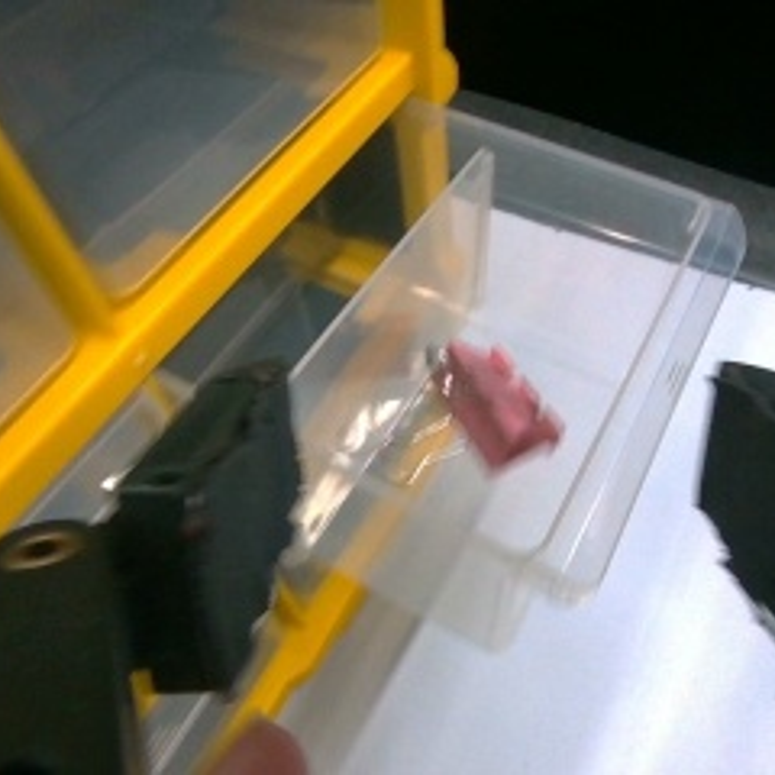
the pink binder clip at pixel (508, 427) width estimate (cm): 2.6
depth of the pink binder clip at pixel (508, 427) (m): 0.228
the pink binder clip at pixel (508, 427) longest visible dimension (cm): 4.4
